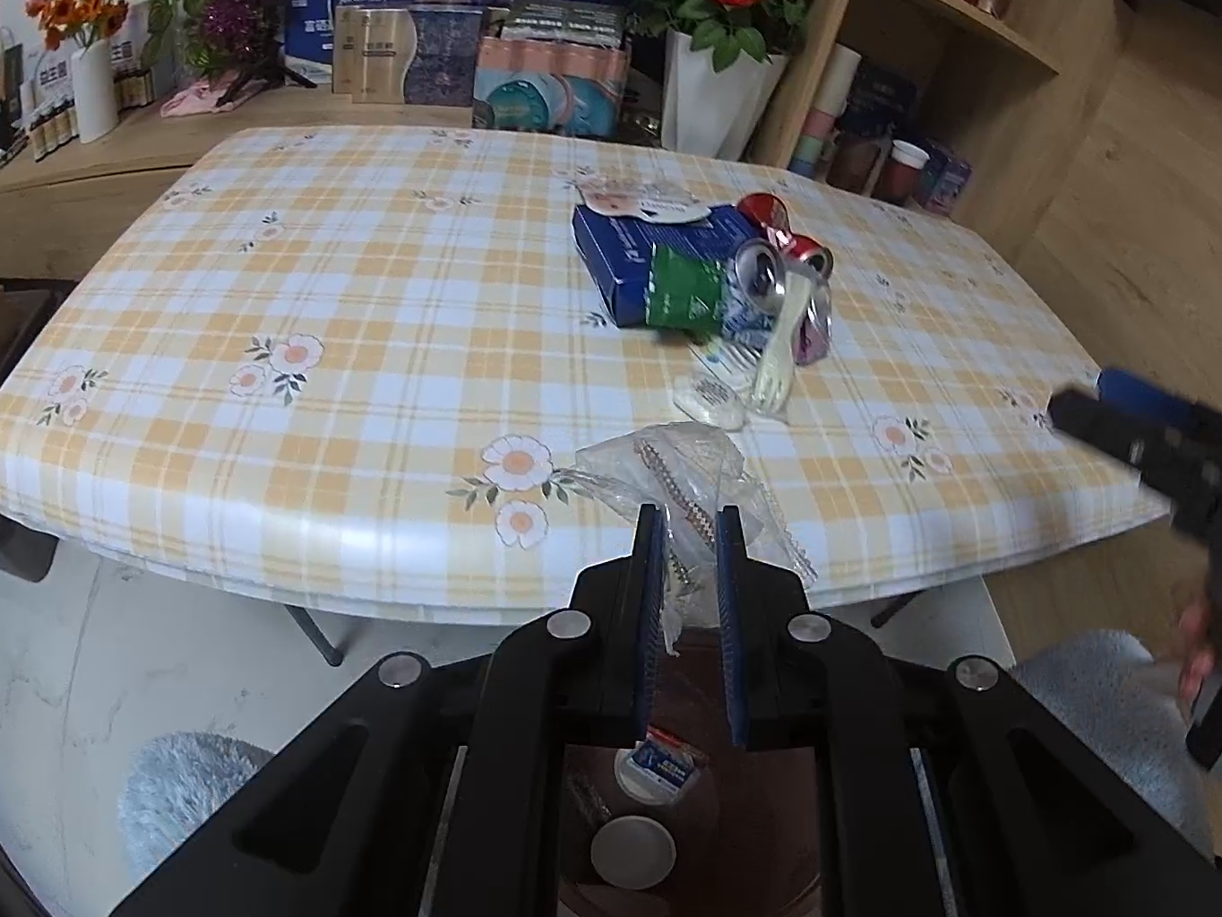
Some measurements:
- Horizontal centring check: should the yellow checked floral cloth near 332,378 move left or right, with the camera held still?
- right
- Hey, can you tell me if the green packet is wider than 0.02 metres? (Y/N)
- Y
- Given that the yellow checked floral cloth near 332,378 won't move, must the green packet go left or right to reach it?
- left
